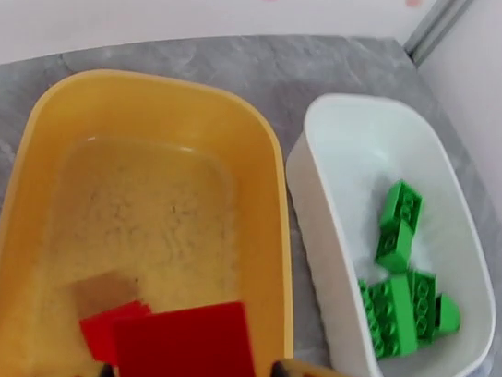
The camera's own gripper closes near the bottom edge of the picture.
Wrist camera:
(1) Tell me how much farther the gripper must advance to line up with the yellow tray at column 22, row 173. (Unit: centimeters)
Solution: The yellow tray at column 22, row 173 is 12.9 cm ahead.
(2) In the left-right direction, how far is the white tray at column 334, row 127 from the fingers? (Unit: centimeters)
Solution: Around 12.1 cm right.
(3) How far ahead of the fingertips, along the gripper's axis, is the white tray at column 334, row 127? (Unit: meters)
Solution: 0.251 m along the approach axis.
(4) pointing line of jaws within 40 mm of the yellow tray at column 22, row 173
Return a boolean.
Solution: false
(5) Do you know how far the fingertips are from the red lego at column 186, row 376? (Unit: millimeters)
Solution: I estimate 20 mm.
